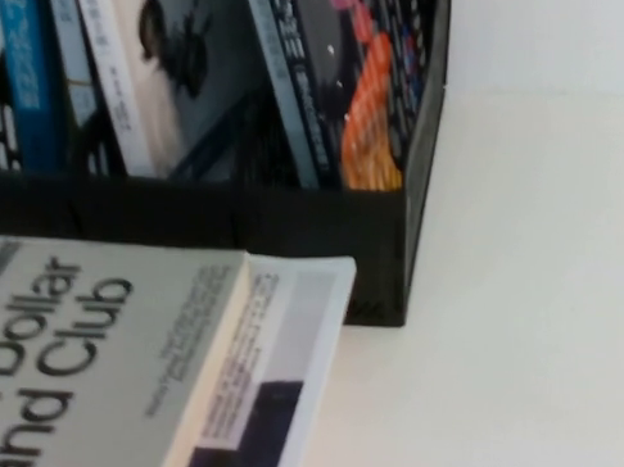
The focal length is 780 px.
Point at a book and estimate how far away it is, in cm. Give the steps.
Location: (32, 58)
Edge pixels: (8, 73), (58, 65)
Size in the image = √((58 - 8)² + (73 - 65)²) = 51 px
True size ≈ 2.6 cm
Depth = focal length × true size / size in the image = 780 × 2.6 / 51 = 39.8 cm
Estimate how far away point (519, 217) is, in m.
0.49
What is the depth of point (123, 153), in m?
0.39
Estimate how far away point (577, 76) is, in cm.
59.1
